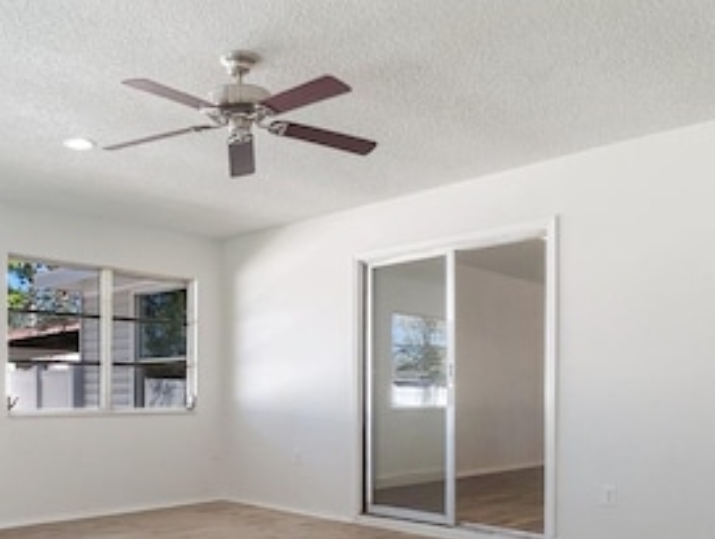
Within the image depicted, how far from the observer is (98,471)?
597 centimetres

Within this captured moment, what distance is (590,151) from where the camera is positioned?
5.13 meters

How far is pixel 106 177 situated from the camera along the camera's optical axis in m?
5.18

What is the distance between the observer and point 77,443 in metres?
5.86

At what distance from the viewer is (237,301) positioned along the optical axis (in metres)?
7.18

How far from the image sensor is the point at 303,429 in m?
6.45

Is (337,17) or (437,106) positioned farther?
(437,106)

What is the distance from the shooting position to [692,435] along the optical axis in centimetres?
445

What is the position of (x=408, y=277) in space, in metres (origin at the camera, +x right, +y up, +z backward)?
(0.40, -0.12, -6.44)

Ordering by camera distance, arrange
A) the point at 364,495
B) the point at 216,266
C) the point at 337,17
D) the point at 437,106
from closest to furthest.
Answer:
1. the point at 337,17
2. the point at 437,106
3. the point at 364,495
4. the point at 216,266

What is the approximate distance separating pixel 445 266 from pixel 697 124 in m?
1.87

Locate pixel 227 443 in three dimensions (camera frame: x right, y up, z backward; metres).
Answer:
(-1.36, -1.80, -7.08)

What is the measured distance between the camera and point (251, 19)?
3171mm

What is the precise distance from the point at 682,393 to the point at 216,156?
321 cm

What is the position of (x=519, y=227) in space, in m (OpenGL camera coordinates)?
(1.08, 0.23, -5.38)

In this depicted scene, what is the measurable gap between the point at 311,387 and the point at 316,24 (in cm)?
383

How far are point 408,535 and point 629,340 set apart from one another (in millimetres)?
2164

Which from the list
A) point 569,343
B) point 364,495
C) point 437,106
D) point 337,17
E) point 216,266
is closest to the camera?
point 337,17

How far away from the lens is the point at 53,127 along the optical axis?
4.17m

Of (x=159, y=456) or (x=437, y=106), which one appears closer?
(x=437, y=106)

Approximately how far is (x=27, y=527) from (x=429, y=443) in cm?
360

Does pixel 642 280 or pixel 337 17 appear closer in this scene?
pixel 337 17

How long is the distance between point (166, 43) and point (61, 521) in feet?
13.6
